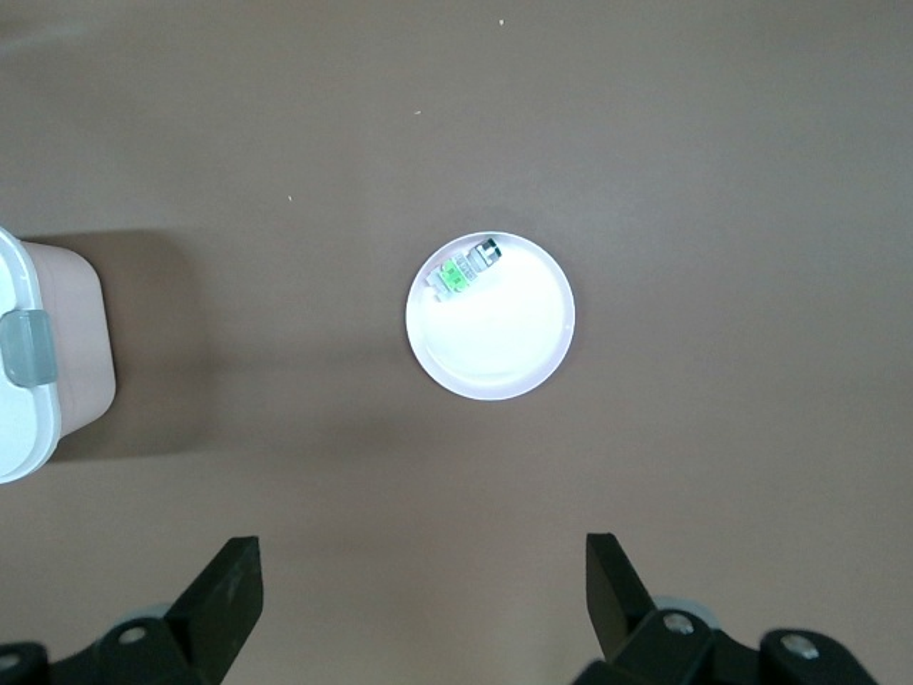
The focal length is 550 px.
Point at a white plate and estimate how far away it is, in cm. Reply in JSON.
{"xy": [500, 351], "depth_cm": 62.4}
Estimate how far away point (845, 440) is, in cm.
63.9
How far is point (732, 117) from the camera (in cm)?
59.5
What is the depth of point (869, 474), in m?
0.64
